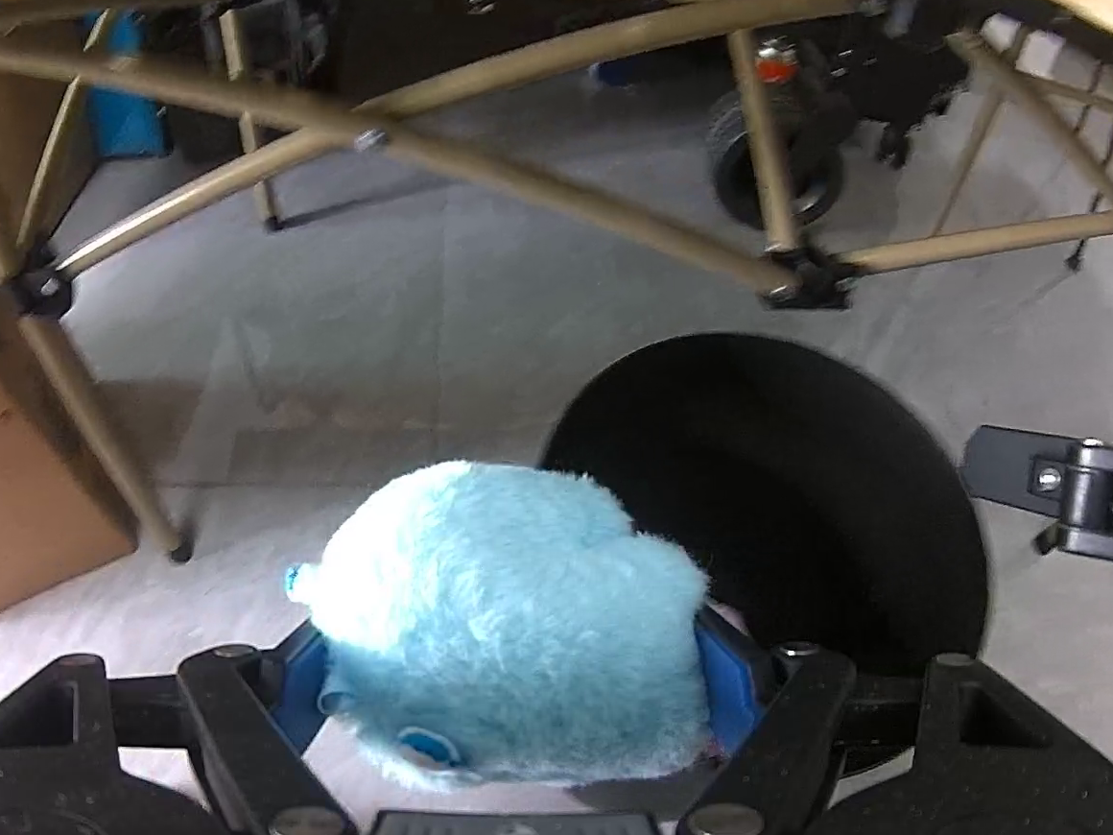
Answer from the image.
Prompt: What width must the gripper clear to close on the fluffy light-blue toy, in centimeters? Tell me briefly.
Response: My estimate is 6.7 cm.

